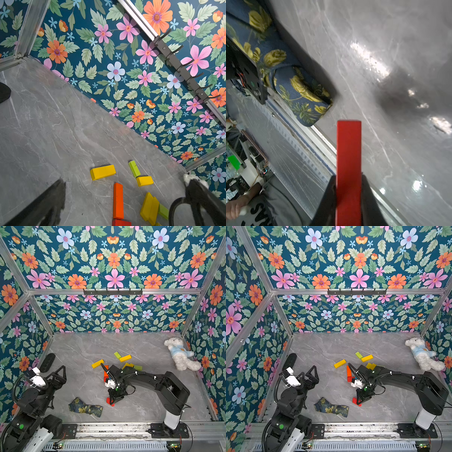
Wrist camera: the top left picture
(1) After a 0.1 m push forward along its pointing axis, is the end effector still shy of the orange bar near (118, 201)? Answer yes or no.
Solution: yes
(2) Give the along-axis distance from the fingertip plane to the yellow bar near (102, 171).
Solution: 22.3 cm
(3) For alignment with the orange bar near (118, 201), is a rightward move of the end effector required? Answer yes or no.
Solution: no
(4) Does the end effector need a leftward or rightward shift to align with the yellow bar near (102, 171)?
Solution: left
